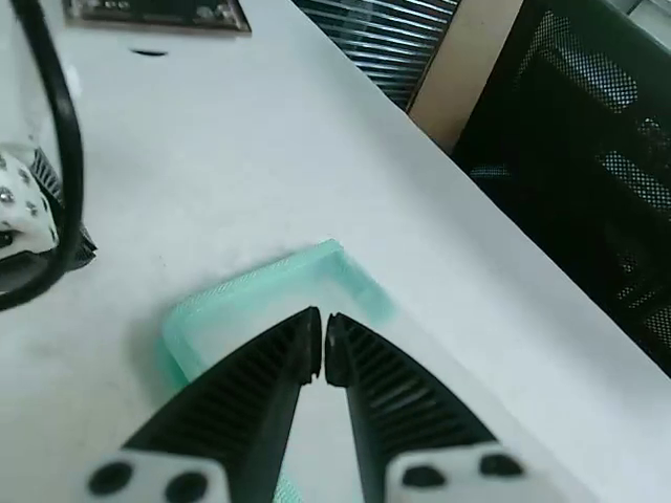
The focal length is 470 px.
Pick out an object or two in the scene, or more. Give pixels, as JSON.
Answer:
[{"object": "dark mesh chair", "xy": [587, 157]}]

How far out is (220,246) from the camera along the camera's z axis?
0.857ft

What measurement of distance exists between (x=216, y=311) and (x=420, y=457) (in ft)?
0.535

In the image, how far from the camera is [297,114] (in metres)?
0.418

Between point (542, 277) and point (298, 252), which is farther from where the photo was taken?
point (542, 277)

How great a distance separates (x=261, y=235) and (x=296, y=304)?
5.5cm

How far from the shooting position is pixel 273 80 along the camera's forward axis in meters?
0.444

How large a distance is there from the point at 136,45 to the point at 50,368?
287 mm

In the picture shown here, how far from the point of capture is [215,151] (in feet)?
1.052

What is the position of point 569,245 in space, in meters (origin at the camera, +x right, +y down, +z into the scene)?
(0.259, -0.007, 0.553)

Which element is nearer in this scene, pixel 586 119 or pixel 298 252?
pixel 298 252

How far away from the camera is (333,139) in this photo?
16.52 inches

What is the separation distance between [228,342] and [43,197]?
0.095 m

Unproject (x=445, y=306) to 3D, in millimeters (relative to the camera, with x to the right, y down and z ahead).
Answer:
(69, 38, 333)

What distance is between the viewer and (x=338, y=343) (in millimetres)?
118

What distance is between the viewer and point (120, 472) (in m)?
0.074

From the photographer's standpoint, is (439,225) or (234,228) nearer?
(234,228)

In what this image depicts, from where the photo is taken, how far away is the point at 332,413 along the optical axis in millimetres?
222
